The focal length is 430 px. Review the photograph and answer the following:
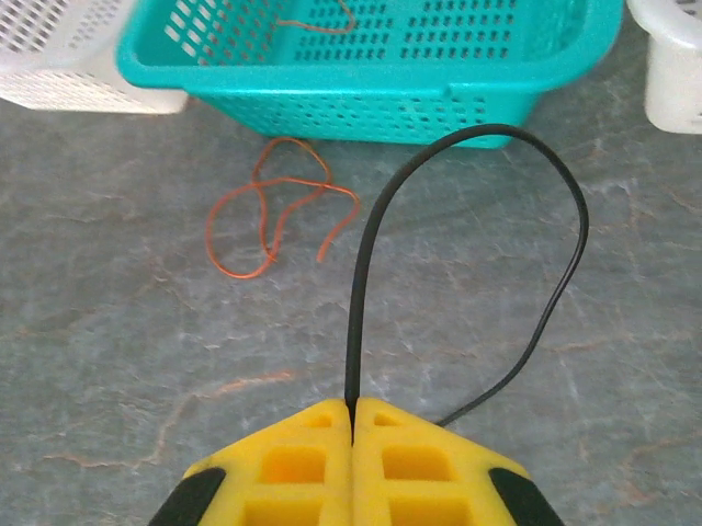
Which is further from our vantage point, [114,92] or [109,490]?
[114,92]

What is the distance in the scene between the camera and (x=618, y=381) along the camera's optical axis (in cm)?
21.8

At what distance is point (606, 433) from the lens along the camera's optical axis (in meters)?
0.212

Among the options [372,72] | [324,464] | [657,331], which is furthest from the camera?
[657,331]

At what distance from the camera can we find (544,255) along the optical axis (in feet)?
0.816

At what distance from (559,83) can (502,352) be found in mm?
140

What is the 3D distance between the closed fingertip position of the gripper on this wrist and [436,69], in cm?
15.1

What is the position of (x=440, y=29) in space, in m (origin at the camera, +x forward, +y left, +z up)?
(0.319, -0.064, 0.173)

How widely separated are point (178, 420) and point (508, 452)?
0.203 m

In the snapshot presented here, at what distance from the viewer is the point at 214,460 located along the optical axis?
0.217 ft

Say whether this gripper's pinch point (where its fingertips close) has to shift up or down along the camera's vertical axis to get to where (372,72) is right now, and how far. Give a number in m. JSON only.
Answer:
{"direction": "up", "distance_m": 0.119}

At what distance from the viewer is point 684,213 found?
0.236m

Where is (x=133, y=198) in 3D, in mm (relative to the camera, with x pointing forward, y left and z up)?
(353, 184, 50)

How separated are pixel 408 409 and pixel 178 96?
0.997 ft

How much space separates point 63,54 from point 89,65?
0.018 m

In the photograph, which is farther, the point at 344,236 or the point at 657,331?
the point at 344,236

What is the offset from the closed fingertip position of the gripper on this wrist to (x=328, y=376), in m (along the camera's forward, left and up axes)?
(0.167, 0.017, -0.036)

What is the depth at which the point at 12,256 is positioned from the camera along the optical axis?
0.370m

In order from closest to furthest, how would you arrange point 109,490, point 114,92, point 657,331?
point 657,331 < point 109,490 < point 114,92

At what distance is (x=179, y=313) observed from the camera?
30.4 centimetres

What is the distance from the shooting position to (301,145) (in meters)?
0.313

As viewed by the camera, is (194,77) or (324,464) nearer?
(324,464)

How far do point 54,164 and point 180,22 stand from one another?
0.216 meters

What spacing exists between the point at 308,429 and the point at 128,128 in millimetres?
393

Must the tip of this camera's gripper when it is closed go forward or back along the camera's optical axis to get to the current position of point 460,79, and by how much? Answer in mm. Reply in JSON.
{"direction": "forward", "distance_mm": 85}

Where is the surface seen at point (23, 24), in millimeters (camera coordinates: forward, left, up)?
(419, 326, 231)

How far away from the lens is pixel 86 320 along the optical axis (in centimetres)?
32.5
